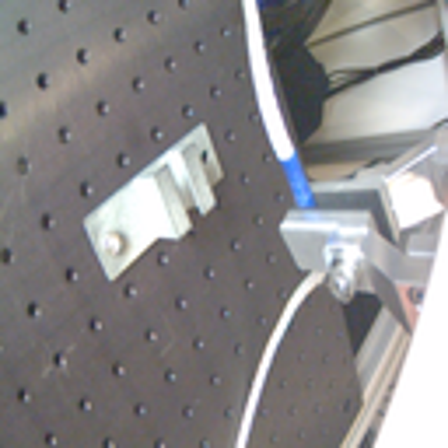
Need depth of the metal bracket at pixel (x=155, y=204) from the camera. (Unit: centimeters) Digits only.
19.6
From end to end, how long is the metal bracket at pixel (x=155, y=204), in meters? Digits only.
0.088
